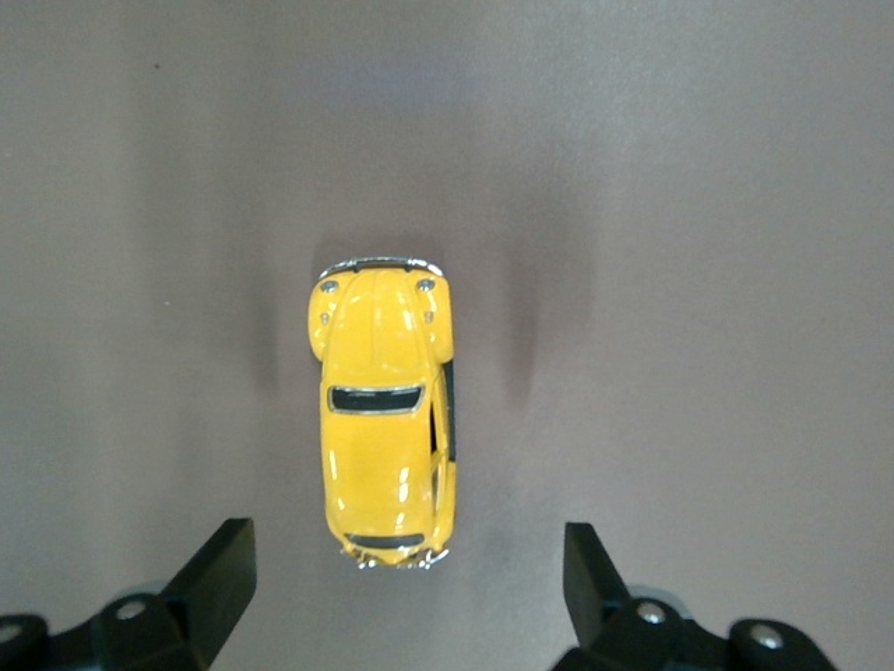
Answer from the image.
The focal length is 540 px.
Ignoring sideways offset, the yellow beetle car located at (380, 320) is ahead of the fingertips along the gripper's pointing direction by 0.9 cm.
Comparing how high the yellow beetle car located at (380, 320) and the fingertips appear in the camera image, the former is higher.
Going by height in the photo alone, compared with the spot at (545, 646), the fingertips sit higher.
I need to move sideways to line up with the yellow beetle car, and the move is 1.0 cm left.
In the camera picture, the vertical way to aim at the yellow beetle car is up.
